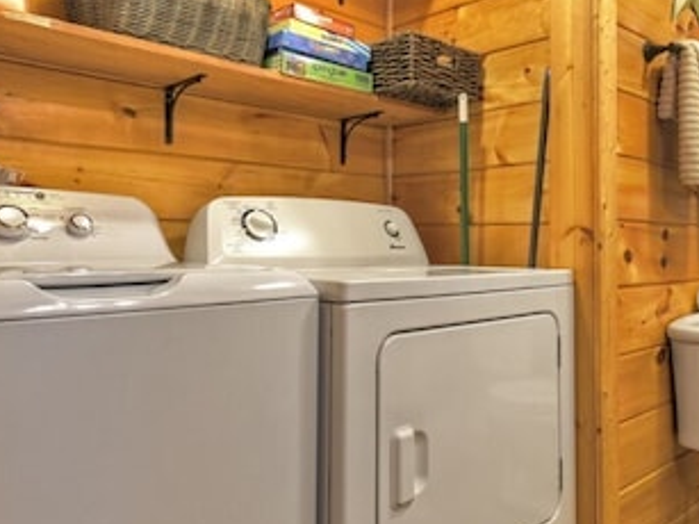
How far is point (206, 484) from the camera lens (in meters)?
1.02

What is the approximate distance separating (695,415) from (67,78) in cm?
182

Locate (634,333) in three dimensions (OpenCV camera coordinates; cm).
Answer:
(77, 19, 169)

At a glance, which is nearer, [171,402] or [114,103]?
[171,402]

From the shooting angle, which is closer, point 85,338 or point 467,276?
point 85,338

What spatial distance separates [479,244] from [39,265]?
1.07 m

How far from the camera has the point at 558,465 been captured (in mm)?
1528

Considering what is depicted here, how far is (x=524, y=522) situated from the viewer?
1451mm

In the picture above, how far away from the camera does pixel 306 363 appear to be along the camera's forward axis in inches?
44.2

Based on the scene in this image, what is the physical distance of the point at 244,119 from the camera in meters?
1.76

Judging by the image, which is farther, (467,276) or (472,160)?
(472,160)

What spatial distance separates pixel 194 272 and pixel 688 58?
142 cm

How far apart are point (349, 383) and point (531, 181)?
2.70ft

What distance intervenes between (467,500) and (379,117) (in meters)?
1.09

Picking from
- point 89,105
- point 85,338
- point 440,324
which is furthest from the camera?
point 89,105

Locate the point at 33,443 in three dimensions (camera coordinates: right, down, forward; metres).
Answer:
(-0.38, 0.22, 0.89)

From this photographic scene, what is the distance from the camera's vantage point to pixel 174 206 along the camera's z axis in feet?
5.43

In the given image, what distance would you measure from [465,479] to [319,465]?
0.33 metres

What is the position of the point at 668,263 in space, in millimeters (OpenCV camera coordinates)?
(940, 3, 1808)

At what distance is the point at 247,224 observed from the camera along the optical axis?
1579mm

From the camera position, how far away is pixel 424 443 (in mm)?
1247

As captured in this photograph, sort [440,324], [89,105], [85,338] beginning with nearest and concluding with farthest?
[85,338], [440,324], [89,105]

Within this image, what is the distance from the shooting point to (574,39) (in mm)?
1533
